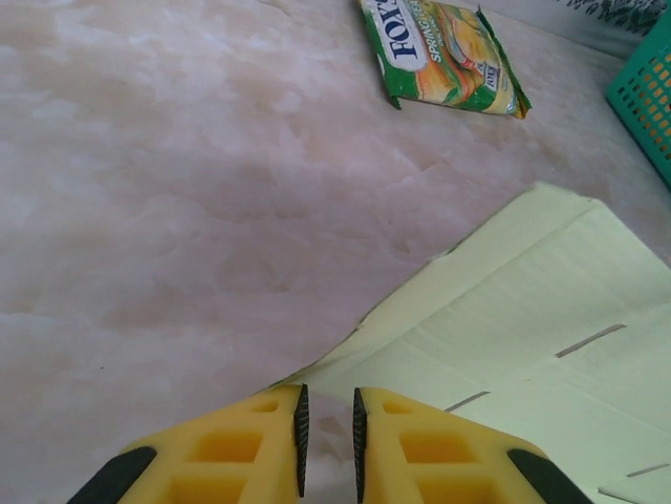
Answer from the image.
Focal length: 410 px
From the camera's viewpoint, the farther of the spot at pixel x=172, y=243 and the spot at pixel x=34, y=485 is the spot at pixel x=172, y=243.
The z-distance from the camera to the spot at pixel x=100, y=330 is 17.0 centimeters.
From the viewpoint of this photo, the spot at pixel x=16, y=236 is 17.4 centimeters away.
The actual distance between the spot at pixel x=172, y=243 and the spot at pixel x=34, y=485 is close to 10.7 centimeters.
